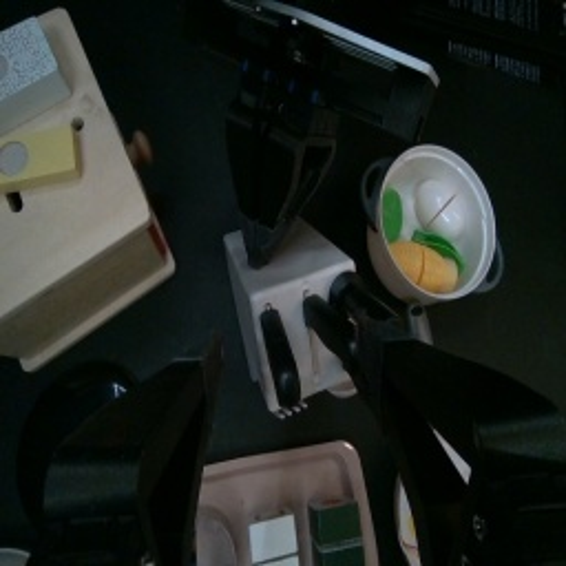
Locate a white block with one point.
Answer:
[297,268]

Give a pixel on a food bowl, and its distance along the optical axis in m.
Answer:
(432, 222), 0.351 m

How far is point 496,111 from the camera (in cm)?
40.6

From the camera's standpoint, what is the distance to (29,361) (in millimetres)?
301

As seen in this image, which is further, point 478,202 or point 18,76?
point 478,202

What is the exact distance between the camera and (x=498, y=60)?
41.6 cm

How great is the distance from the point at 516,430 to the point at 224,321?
28.1cm

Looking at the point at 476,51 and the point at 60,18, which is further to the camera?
the point at 476,51

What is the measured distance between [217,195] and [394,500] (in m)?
0.279

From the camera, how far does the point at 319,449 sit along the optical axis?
1.040ft

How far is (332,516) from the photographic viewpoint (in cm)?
27.3

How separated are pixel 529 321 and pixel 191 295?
1.163ft

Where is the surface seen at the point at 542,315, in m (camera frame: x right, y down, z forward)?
(0.280, 0.024, 0.371)

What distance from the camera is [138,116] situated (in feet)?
1.167

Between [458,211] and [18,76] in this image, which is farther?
[458,211]

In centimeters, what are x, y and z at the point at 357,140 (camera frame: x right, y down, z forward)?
(8.0, -11.9, 37.8)

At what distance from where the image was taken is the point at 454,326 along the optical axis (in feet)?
1.176

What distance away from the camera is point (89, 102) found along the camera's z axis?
23.2 centimetres

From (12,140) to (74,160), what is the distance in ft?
0.134
